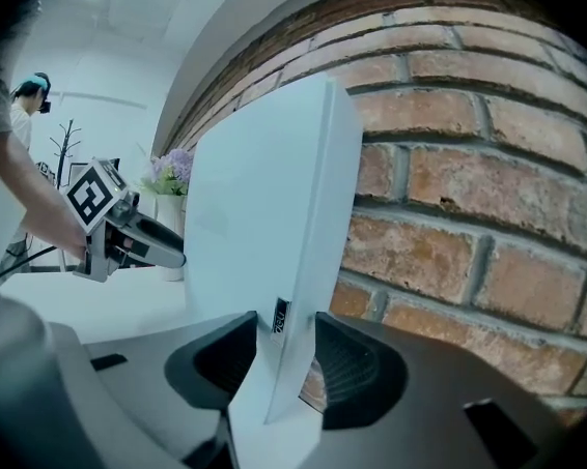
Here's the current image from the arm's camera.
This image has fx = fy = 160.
Q: From where this photo was taken, how far away is pixel (248,274)? No need to be exact. Don't use digits.
A: eleven centimetres
Q: So is pixel (231,234) further from the camera than 30 centimetres, would you say? Answer yes or no.
A: no
Q: What's the z-distance of pixel (416,184) from the camera? No need to be exact. Don't use digits.
A: ten centimetres
Q: Tell me the distance between pixel (416,184) and pixel (353,218). No need to be exact. Don't use digits.
A: six centimetres
Q: Compare pixel (285,347) with pixel (206,277): which one is closer to the camera?
A: pixel (285,347)
Q: What's the depth to pixel (358,233)? No need to be exact. Don't use digits.
A: thirteen centimetres
Q: Measure pixel (206,277) to pixel (248,274), straight line. No need to be exact. Don't use digits.
A: seven centimetres
Q: How far is pixel (353,218) from me, looking through this camera? No need to be exact. Don't use digits.
A: thirteen centimetres
